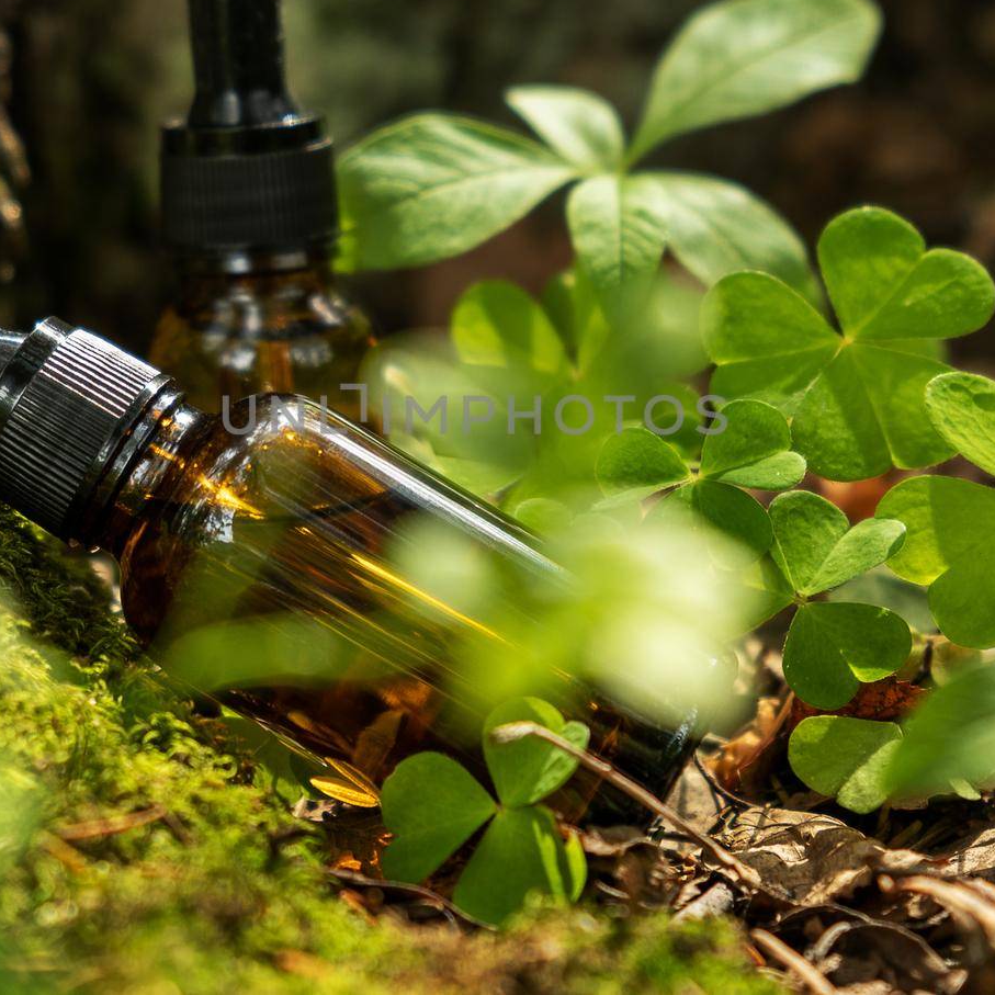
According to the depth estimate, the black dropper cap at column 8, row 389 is 20 centimetres from the camera.
